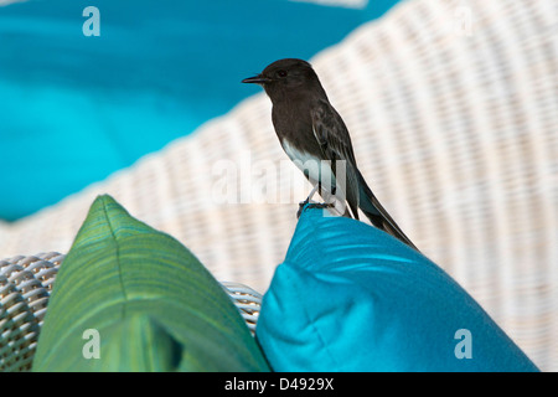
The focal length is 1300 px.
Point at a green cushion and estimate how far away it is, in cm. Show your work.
Pixel: (139, 305)
Opposite edges: (57, 276), (268, 367)
Span in pixels = sqrt((268 - 57)**2 + (367 - 276)**2) = 230 px
Real span ~ 15.0 cm
Distance from the camera = focal length * real span / span in pixels = 1300 * 15.0 / 230 = 84.8 cm
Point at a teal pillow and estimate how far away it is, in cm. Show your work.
Pixel: (373, 308)
Opposite edges: (272, 281), (537, 370)
Span in pixels = sqrt((537 - 272)**2 + (370 - 281)**2) = 280 px
Real span ~ 18.6 cm
Distance from the camera = focal length * real span / span in pixels = 1300 * 18.6 / 280 = 86.4 cm
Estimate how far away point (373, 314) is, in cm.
84.9
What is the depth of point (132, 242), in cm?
91.5
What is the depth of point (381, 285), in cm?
87.2
